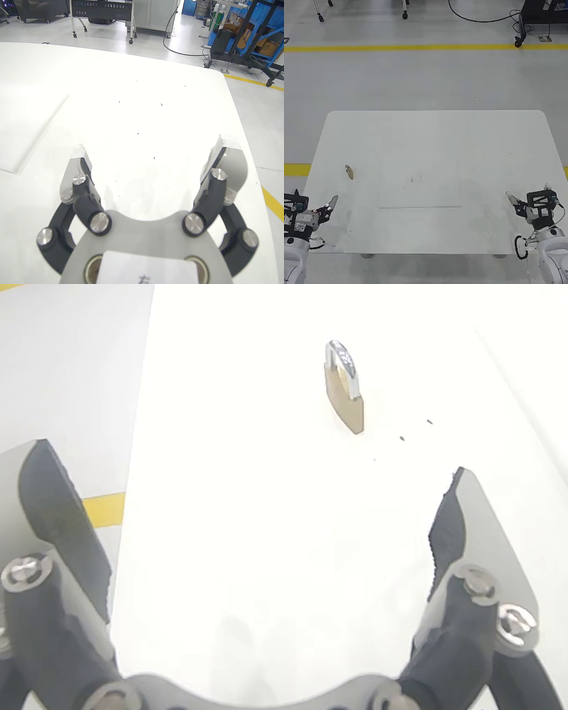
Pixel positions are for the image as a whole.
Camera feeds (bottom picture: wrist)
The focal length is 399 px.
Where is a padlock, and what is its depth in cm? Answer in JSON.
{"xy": [346, 385], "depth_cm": 25.9}
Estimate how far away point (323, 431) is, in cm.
28.6
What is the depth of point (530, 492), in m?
0.232
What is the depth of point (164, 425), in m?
0.320
